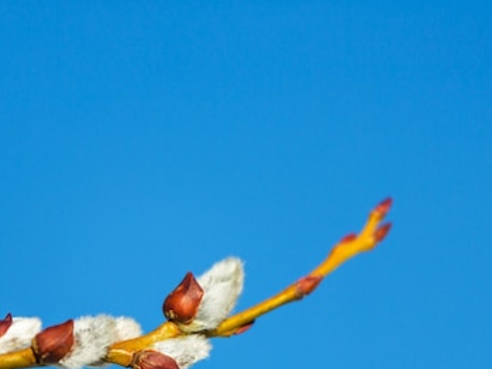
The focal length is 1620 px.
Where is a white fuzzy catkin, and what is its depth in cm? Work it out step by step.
Location: (217, 295)
Opposite edges: (199, 331), (237, 258)
Span in pixels = √((237 − 199)² + (331 − 258)²) = 82 px
True span ≈ 1.5 cm
Distance from the camera = focal length × true span / span in pixels = 1620 × 1.5 / 82 = 29.6 cm
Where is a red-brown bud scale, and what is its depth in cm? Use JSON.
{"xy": [155, 368], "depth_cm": 28.6}
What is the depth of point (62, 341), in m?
0.276
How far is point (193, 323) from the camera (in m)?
0.291
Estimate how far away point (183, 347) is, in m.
0.290
